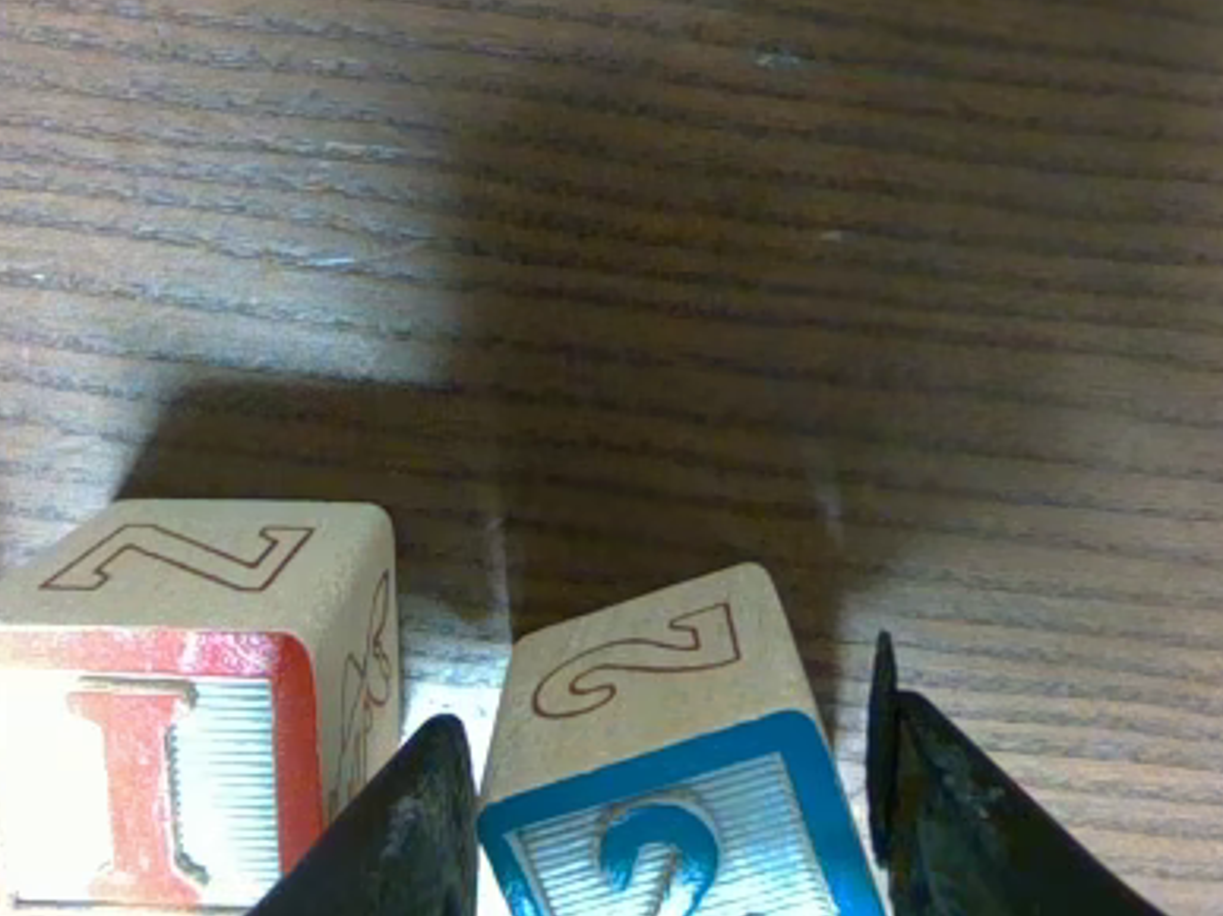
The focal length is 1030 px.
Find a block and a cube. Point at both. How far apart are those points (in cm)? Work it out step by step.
Block: pixel (668, 829), depth ~ 8.3 cm
Cube: pixel (162, 677), depth ~ 7.9 cm
Offset across the image ~ 4.1 cm
Depth offset = 8.3 - 7.9 = 0.4 cm
Straight-line distance = sqrt(offset across the image**2 + depth offset**2) = sqrt(4.1**2 + 0.4**2) = 4.1 cm
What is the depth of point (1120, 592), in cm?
11.3
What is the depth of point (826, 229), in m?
0.10
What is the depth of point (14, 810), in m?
0.08
